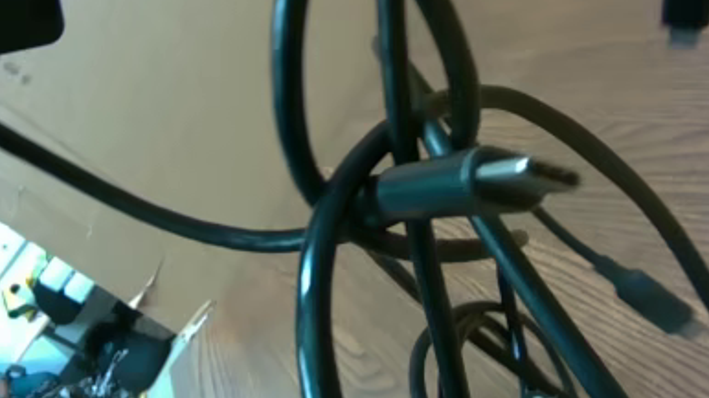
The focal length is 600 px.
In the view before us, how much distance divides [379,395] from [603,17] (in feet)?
1.42

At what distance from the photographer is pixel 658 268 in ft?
1.29

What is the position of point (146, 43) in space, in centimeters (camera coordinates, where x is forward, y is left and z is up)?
(90.2, 32.3, 24.1)

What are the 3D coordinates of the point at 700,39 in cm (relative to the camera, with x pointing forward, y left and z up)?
(49.0, -27.4, 12.7)

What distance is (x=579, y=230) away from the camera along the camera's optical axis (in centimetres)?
46.3

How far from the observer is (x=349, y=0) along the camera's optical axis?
1.01 metres

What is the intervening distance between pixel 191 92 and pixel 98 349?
295.9 cm

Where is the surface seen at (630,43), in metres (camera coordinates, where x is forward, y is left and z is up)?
(0.558, -0.250, 0.142)

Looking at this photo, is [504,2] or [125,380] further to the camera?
[125,380]

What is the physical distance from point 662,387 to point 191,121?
2.546ft

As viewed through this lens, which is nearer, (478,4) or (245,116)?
(478,4)

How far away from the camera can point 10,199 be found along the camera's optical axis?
86.4 centimetres

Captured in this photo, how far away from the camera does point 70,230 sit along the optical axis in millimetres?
903

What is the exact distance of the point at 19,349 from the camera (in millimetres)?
3401

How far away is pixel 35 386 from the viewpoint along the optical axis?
3.31 m

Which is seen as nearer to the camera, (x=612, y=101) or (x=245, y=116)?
(x=612, y=101)

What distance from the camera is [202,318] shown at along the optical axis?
988 mm

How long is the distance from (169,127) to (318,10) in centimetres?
31.3

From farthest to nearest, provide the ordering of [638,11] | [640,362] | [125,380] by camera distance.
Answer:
[125,380]
[638,11]
[640,362]

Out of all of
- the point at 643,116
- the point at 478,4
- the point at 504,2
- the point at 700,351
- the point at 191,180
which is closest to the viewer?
the point at 700,351

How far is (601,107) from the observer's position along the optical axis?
1.748 feet

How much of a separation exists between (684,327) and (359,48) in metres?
0.78

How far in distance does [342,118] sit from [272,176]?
0.519 feet
